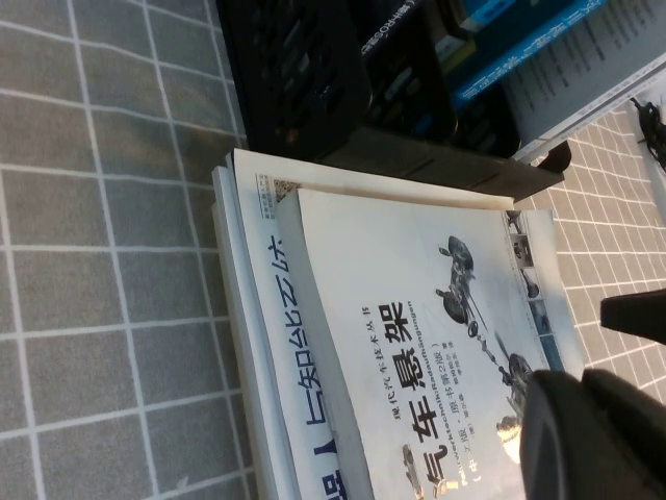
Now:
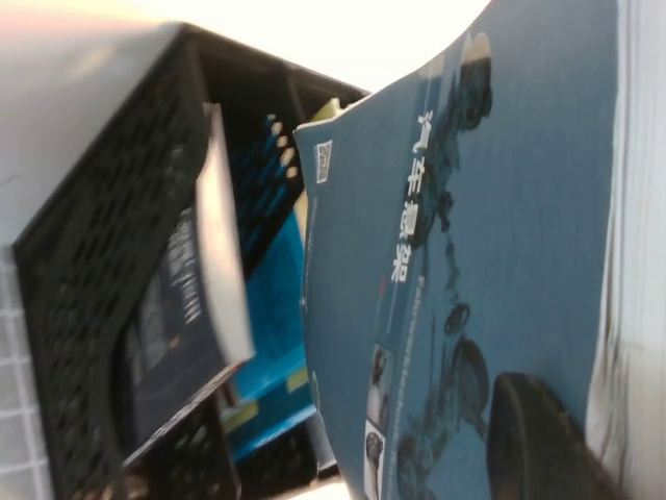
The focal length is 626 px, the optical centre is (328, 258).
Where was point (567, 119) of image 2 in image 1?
out of view
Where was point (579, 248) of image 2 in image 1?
out of view
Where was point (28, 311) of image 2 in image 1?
out of view
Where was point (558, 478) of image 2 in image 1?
on the gripper
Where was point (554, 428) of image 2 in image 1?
on the gripper
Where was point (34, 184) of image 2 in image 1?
out of view
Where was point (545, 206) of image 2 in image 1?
out of view
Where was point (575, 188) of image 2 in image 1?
out of view
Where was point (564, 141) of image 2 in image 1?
out of view
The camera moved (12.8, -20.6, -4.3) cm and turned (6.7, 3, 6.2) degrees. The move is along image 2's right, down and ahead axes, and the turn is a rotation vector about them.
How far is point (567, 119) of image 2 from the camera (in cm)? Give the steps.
Match in image 1: out of view, so can't triangulate
Depth ≈ 12.3 cm
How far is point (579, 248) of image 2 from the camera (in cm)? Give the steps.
Match in image 1: out of view, so can't triangulate
Depth ≈ 12.0 cm
